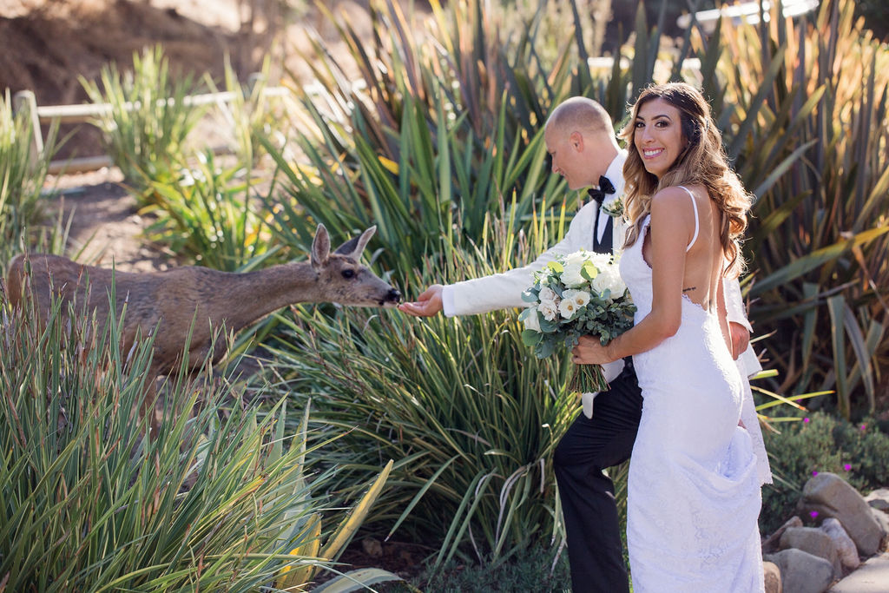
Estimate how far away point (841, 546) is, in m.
4.730
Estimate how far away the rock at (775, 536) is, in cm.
485.5
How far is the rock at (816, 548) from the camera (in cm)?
462.1
